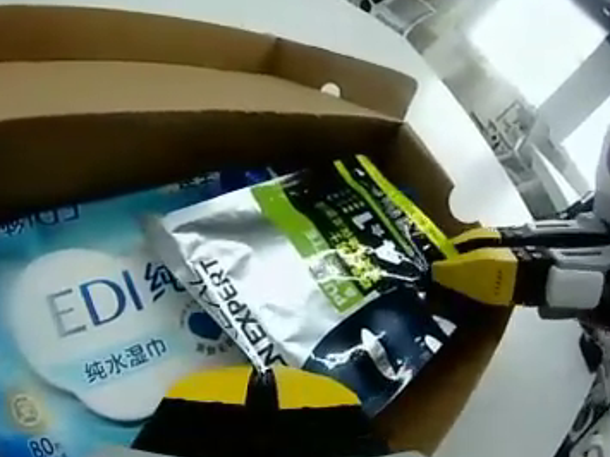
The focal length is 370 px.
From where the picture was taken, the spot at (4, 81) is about 11.3 cm away.
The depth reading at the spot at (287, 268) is 14.8 cm.
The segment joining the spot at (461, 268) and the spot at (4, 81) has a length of 24.5 cm.
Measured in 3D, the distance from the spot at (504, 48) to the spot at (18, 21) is 512.7 cm.
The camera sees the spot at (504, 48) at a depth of 381.4 cm.
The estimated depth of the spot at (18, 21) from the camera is 14.8 cm.
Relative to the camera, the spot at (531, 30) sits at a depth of 350.7 cm.
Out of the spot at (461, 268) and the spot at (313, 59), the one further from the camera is the spot at (313, 59).
